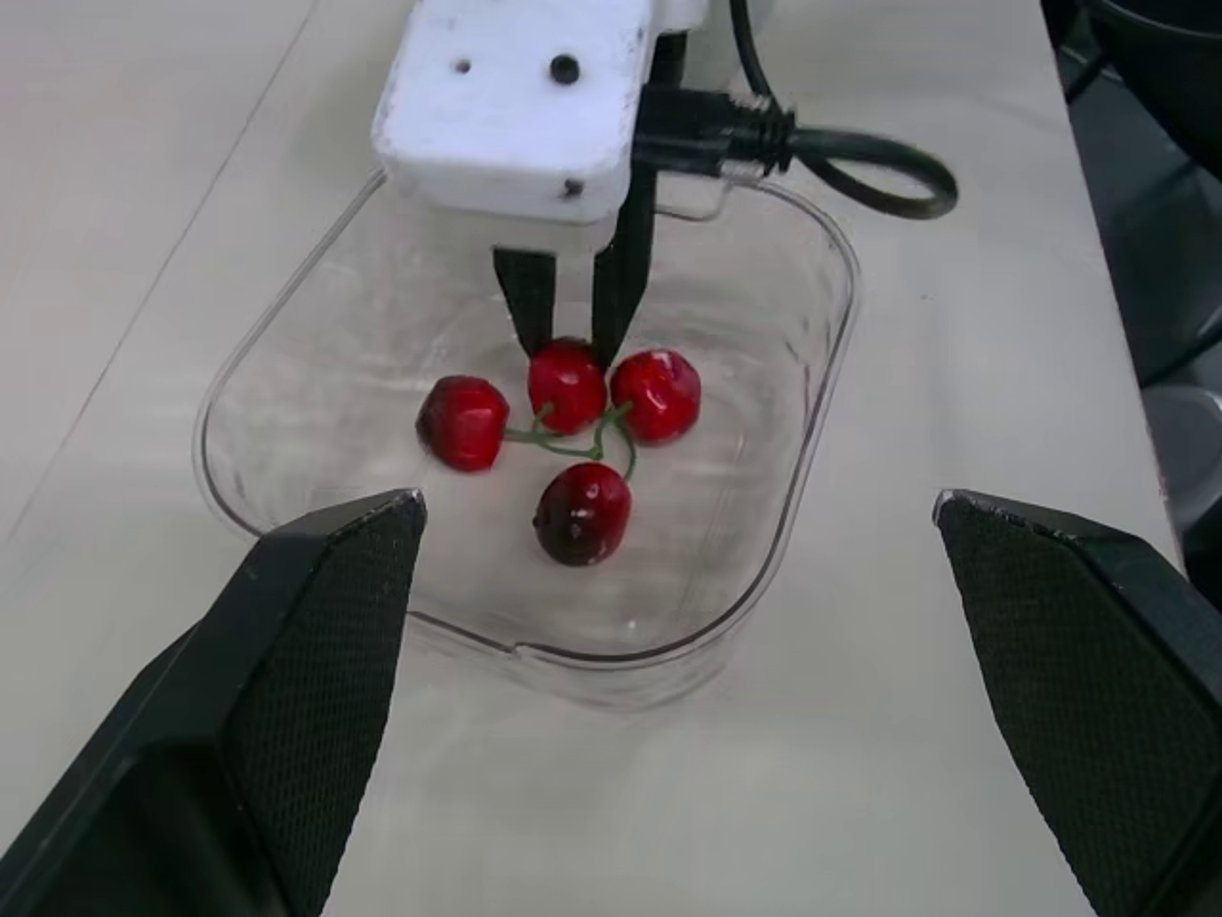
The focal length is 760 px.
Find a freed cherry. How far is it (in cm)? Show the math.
Pixel: (464, 411)
Endpoints: (444, 461), (484, 381)
Apparent span = sqrt((484 - 444)**2 + (461 - 381)**2) = 89 px
Actual span ~ 3.0 cm
Distance from the camera = focal length * actual span / apparent span = 760 * 3.0 / 89 = 25.6 cm
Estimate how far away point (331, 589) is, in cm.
7.2
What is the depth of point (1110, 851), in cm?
6.7
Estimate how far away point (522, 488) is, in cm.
25.7
